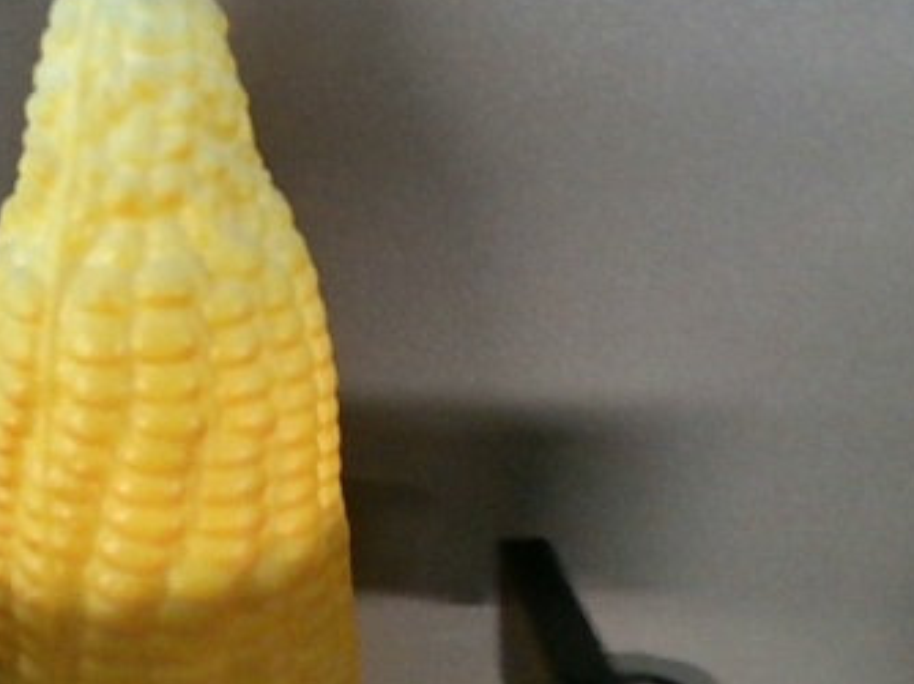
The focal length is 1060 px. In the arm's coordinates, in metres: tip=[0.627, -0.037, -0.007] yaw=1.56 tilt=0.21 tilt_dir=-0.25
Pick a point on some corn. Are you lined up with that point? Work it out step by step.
Corn: pixel (165, 537)
Where the gripper would land: (232, 570)
Error right in the picture ≈ -0.001 m
Error up in the picture ≈ 0.037 m
Picture right, in the arm's axes = (cos(yaw), sin(yaw)) = (cos(1.56), sin(1.56)) = (0.011, 1.000)
Picture up, in the arm's axes = (-sin(yaw), cos(yaw)) = (-1.000, 0.011)
Move = error right * picture right + error up * picture up = -0.001 * (0.011, 1.000) + 0.037 * (-1.000, 0.011) = (-0.037, -0.001) m
New position = tip + move = (0.627, -0.037) + (-0.037, -0.001) = (0.590, -0.038) m
Length of the move = sqrt((-0.037)^2 + (-0.001)^2) = 0.037 m
Lined up (within 0.02 m)? 0.037 >= 0.02, so no
